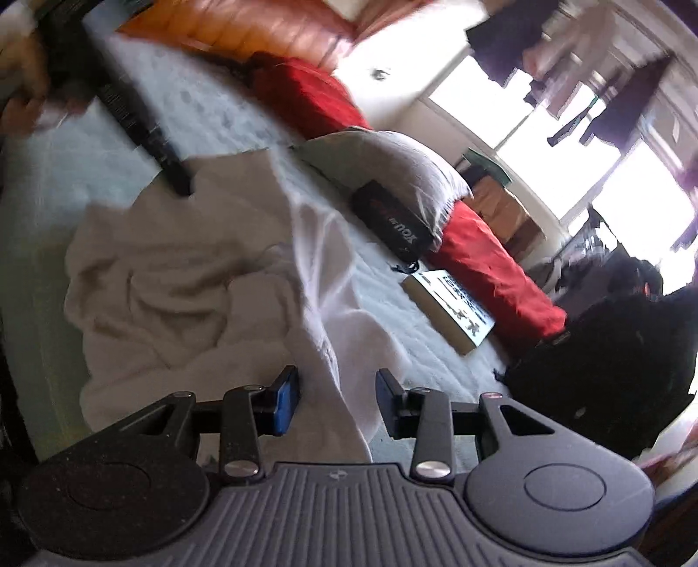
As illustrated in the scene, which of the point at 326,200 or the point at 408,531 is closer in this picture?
the point at 408,531

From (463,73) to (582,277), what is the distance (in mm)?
2005

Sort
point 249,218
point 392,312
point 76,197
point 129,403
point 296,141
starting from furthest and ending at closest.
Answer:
point 296,141 → point 392,312 → point 76,197 → point 249,218 → point 129,403

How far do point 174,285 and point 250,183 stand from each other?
3.10 inches

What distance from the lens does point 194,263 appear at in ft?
0.617

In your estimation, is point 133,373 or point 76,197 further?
point 76,197

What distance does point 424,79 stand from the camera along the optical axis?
2201 millimetres

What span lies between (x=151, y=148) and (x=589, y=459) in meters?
0.238

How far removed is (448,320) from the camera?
0.564 metres

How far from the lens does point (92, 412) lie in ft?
0.449

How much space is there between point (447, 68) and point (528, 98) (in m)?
0.810

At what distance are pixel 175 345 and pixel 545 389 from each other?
64.8cm

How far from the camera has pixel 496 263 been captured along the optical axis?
91.1cm

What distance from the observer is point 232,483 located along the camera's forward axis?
0.054 meters

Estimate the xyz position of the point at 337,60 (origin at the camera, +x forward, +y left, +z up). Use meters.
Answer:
(1.472, 0.002, 1.348)

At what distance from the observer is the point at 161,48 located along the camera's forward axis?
0.788 m

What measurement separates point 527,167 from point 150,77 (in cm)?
250.2

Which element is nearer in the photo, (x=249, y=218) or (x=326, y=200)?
(x=249, y=218)

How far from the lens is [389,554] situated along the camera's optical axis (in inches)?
1.46

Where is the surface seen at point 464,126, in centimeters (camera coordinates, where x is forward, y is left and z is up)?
(222.8, -102.6, 140.7)

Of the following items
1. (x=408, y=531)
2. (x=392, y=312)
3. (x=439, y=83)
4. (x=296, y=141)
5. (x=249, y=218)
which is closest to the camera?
(x=408, y=531)

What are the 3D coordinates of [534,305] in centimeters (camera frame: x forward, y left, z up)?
(83.5, -57.6, -1.7)

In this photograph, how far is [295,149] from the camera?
2.554 feet
